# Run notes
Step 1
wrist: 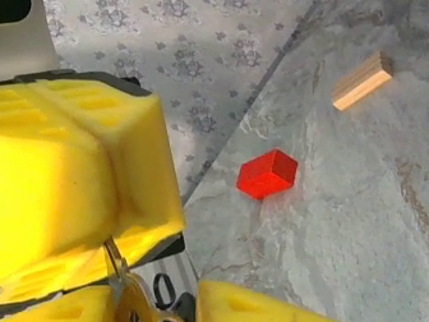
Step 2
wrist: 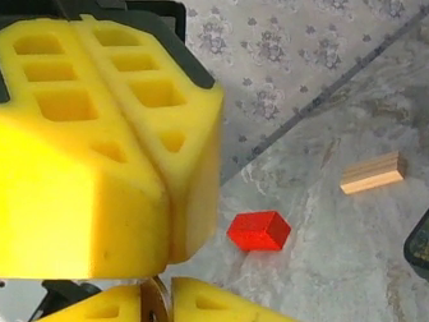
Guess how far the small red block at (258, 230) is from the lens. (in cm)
~51.8 cm
